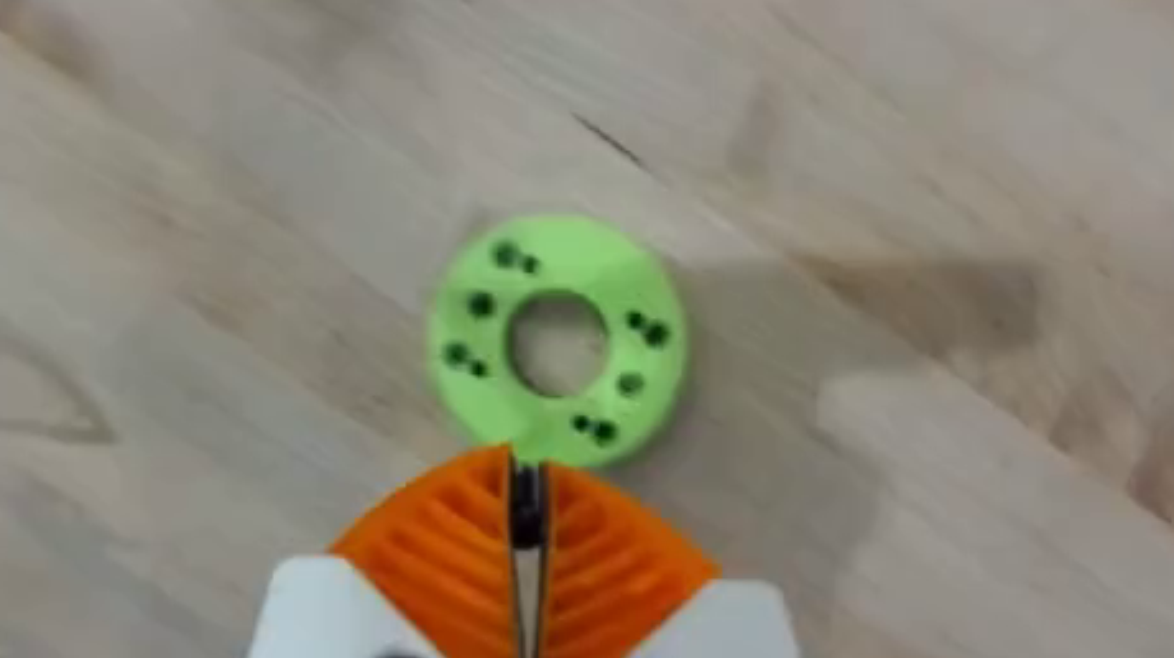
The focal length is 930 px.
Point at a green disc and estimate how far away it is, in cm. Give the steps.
Pixel: (544, 256)
Opposite edges: (430, 340), (687, 340)
Size in pixels = 687 − 430 = 257 px
Physical size ≈ 8.9 cm
Depth = focal length × physical size / size in pixels = 930 × 8.9 / 257 = 32.2 cm
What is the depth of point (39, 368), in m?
0.362
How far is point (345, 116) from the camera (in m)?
0.342
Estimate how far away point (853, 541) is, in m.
0.343
